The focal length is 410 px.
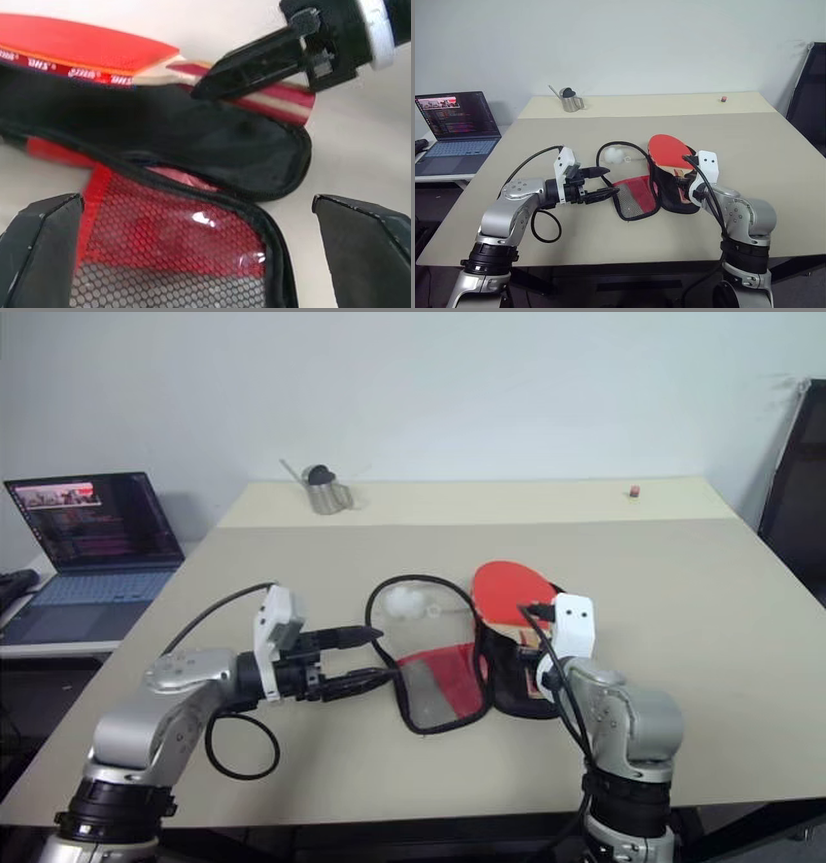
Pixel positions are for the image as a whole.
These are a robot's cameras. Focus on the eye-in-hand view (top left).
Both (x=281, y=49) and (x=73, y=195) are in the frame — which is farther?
(x=281, y=49)

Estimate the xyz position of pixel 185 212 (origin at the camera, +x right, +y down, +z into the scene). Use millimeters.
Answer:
(-12, 35, 238)

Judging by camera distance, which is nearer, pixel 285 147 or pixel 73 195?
pixel 73 195

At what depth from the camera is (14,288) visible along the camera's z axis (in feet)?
0.189

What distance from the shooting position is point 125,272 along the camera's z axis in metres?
0.193

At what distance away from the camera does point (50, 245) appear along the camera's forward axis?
72mm

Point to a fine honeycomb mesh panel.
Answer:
(178,279)

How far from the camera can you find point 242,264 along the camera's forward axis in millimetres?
224

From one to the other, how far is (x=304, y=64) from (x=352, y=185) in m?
0.106

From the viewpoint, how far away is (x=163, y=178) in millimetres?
246

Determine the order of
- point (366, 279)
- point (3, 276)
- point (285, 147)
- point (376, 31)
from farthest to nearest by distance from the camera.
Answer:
point (285, 147)
point (376, 31)
point (366, 279)
point (3, 276)

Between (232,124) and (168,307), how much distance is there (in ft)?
0.536

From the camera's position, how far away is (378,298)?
2.99 inches

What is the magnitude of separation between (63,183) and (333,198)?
0.198 meters

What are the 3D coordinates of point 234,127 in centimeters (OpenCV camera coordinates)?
(2.1, -2.0, 31.4)

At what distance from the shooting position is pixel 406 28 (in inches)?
8.89

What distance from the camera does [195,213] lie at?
24.0 centimetres

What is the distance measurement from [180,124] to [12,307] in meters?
0.258
